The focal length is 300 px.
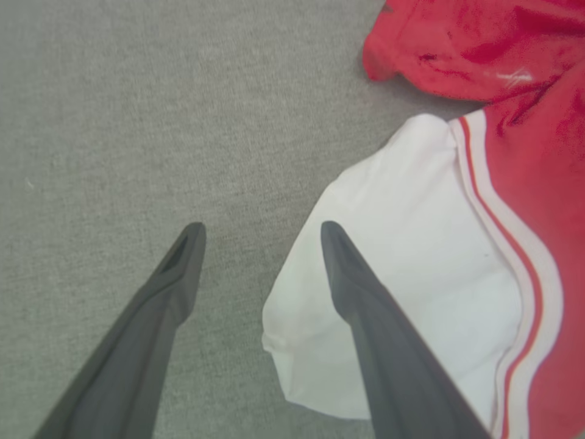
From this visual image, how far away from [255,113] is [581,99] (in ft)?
0.538

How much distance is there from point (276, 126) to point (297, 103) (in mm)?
18

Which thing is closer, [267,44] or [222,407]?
[222,407]

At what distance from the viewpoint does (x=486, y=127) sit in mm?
152

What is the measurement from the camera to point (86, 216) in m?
0.148

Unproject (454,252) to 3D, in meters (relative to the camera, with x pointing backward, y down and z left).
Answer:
(-0.148, 0.016, -0.077)

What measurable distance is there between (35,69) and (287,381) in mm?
232

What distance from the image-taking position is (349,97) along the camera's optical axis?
16.9 centimetres

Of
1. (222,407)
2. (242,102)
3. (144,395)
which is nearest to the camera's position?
(144,395)

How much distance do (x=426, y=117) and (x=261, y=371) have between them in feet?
0.475

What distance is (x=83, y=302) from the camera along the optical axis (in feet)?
0.459

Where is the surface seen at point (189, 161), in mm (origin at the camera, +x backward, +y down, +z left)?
(-156, -31, 55)

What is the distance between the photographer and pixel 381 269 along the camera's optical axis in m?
0.144

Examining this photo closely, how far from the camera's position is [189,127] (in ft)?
0.528

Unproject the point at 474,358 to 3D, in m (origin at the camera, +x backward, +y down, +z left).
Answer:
(-0.134, 0.060, -0.079)

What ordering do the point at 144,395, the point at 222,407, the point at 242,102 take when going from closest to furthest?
the point at 144,395, the point at 222,407, the point at 242,102

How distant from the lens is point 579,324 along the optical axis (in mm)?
139

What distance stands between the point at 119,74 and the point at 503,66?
222 millimetres

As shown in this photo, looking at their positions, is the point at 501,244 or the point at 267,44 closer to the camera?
the point at 501,244

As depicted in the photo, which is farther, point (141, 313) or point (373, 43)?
point (373, 43)

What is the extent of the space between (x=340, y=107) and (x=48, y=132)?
0.167 metres

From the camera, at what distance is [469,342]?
131 mm

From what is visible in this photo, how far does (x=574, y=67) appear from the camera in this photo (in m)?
0.154
